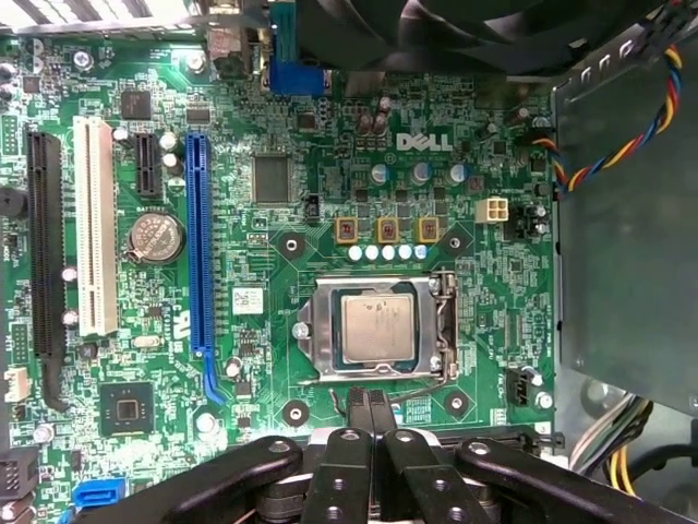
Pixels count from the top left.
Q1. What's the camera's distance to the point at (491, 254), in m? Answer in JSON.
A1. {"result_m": 0.204}

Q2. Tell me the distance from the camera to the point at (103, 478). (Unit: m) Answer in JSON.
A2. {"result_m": 0.183}

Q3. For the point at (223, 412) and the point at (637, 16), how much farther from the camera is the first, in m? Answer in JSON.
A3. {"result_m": 0.076}

